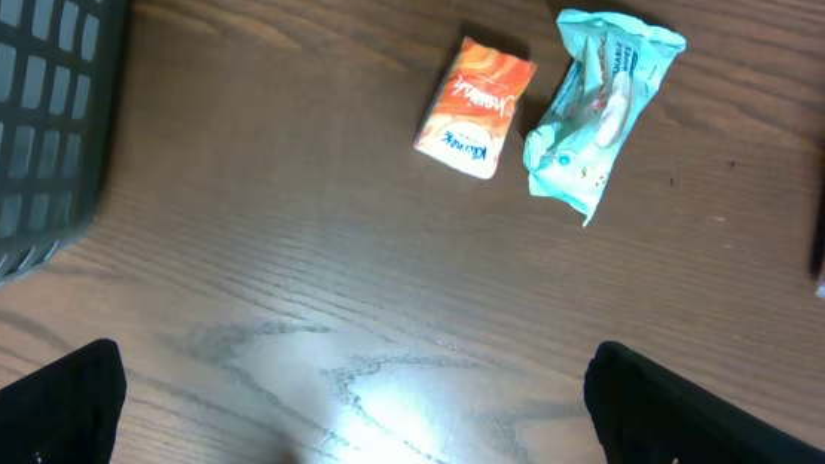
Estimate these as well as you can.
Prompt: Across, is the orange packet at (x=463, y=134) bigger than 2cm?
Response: yes

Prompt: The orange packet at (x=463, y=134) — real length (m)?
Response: 0.072m

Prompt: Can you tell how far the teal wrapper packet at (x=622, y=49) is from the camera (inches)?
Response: 10.7in

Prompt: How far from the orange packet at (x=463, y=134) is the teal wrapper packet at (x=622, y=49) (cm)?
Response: 10.0cm

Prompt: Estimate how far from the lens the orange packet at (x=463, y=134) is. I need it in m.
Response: 0.286m

